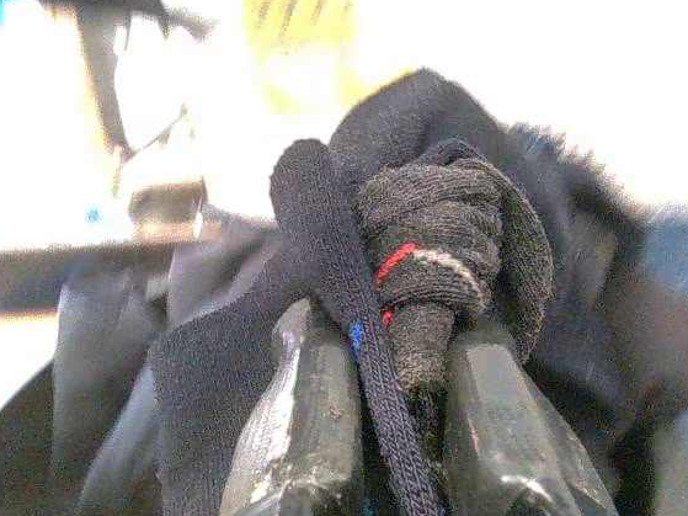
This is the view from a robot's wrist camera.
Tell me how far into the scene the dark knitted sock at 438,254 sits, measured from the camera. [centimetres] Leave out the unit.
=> 8.2
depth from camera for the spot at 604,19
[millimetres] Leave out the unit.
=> 203
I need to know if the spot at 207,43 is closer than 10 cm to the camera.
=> No
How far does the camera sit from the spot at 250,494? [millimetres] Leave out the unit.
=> 58
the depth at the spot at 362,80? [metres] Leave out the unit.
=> 0.243
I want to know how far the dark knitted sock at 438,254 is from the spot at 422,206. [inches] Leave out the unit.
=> 0.5
